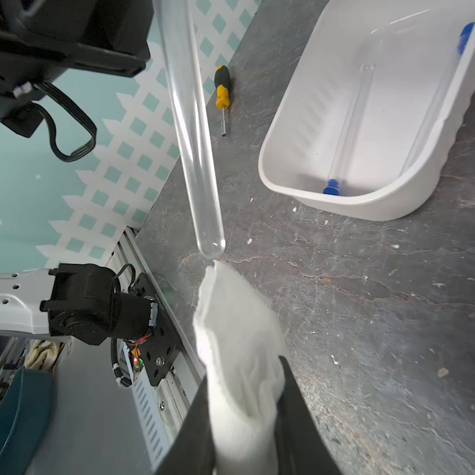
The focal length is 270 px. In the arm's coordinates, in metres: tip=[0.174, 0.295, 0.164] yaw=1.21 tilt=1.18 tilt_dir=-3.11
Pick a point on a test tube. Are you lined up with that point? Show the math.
Test tube: pixel (343, 152)
Spot straight below the gripper: (391, 397)
Error right in the picture ≈ 0.012 m (measured in the arm's xy plane; from this camera angle, the point appears left of the landing spot)
Error up in the picture ≈ 0.214 m
Picture right, in the arm's axes = (cos(yaw), sin(yaw)) = (cos(1.21), sin(1.21)) = (0.353, 0.936)
Picture up, in the arm's axes = (-sin(yaw), cos(yaw)) = (-0.936, 0.353)
Move = error right × picture right + error up × picture up = 0.012 × (0.353, 0.936) + 0.214 × (-0.936, 0.353) = (-0.196, 0.087) m
Target = tip + move = (0.174, 0.295) + (-0.196, 0.087) = (-0.022, 0.382) m
Length of the move = √((-0.196)² + 0.087²) = 0.214 m
Lined up (within 0.02 m)? 0.214 ≥ 0.02, so no
